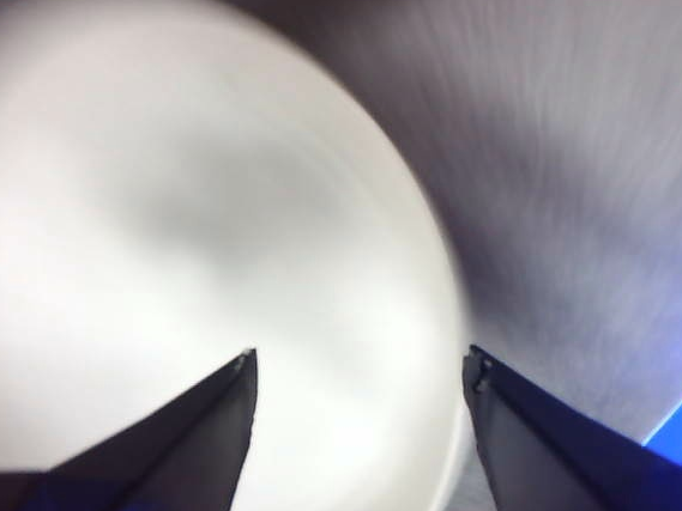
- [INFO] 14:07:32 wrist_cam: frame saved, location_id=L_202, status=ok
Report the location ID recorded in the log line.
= The location ID is L_202.
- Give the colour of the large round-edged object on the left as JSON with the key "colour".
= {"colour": "white"}
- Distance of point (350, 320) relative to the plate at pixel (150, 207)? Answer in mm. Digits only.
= 83
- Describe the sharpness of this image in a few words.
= Blurry, with motion blur
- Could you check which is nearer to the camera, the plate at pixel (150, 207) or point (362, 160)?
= point (362, 160)
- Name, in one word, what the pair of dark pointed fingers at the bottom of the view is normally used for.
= Gripping
